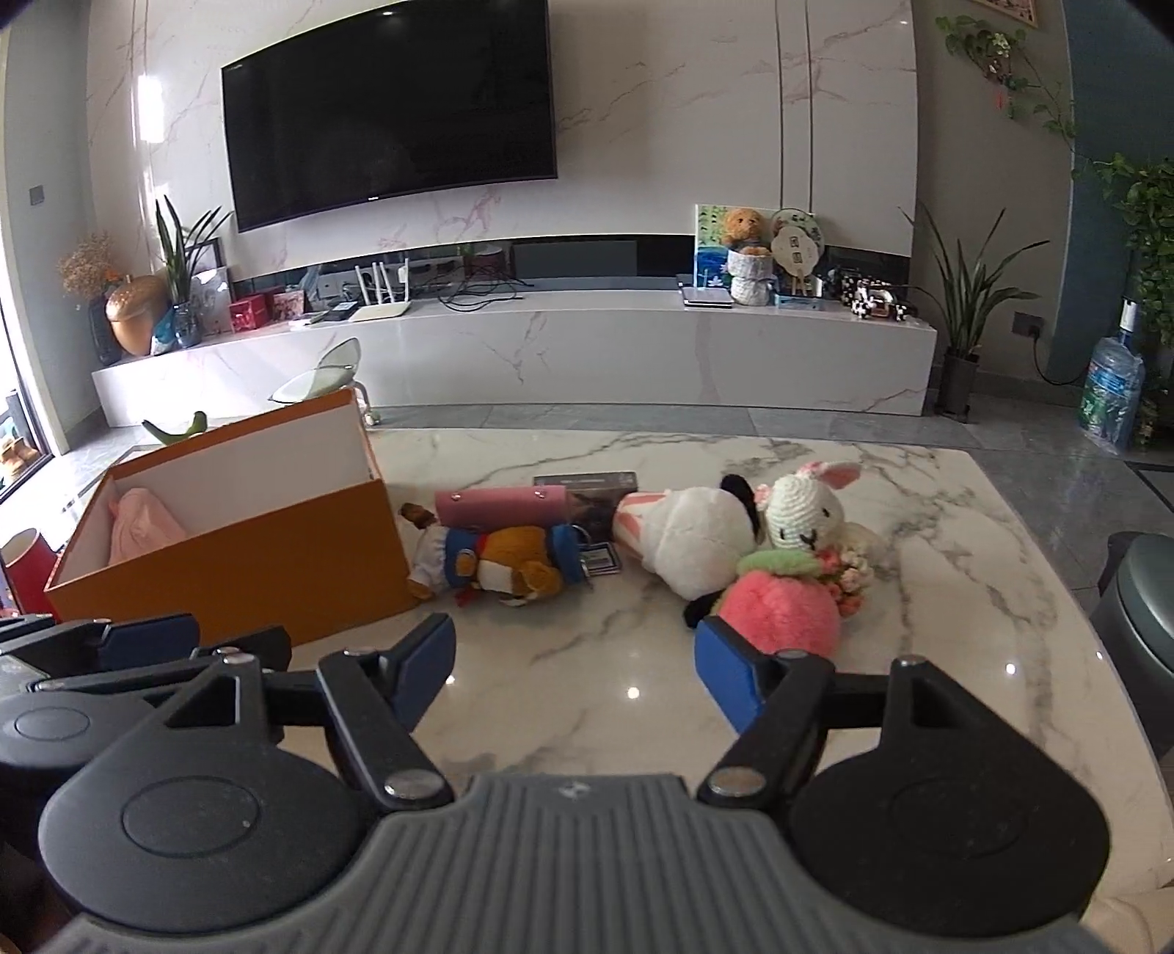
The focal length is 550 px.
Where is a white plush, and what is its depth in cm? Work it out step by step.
Location: (690, 538)
Endpoints: (652, 572), (719, 489)
Span in the image = √((719 - 652)² + (572 - 489)²) = 107 px
Physical span ≈ 7.6 cm
Depth = focal length × physical span / span in the image = 550 × 7.6 / 107 = 39.1 cm
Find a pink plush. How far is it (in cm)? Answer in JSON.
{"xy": [776, 614], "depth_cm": 31.4}
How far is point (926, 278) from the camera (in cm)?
154.4
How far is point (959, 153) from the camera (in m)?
1.276
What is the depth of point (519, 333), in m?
1.585
